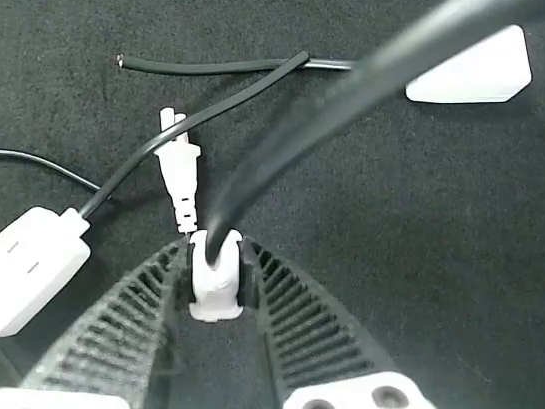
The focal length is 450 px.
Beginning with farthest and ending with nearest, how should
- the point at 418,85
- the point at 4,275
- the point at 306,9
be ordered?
the point at 306,9 → the point at 418,85 → the point at 4,275

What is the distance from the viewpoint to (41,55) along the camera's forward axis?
21.5 cm

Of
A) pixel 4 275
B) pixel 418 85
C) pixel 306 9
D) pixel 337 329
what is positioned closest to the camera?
pixel 337 329

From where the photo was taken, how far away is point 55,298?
7.48 inches

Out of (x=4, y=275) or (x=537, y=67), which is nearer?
(x=4, y=275)

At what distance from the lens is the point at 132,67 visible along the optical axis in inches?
7.23

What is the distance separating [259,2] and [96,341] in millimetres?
186

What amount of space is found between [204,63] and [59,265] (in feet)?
0.366

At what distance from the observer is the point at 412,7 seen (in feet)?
0.728

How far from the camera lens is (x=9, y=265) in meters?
0.174

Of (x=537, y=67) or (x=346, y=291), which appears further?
(x=537, y=67)

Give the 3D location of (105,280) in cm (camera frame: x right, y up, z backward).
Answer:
(-7.1, -3.2, -19.2)

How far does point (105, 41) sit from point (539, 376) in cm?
23.9

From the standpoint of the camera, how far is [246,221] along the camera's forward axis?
19.8 cm

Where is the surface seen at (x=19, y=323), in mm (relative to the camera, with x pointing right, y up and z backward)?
(-100, -47, -177)

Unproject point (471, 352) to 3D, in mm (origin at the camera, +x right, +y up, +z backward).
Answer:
(79, -59, -188)

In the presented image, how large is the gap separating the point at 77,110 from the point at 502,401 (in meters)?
0.219

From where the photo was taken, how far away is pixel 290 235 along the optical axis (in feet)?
0.646

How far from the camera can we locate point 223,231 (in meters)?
0.102

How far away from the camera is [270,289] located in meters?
0.111

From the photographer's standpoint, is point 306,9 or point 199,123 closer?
point 199,123

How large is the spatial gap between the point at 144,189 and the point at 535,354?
0.175m

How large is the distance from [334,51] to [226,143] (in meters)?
0.068
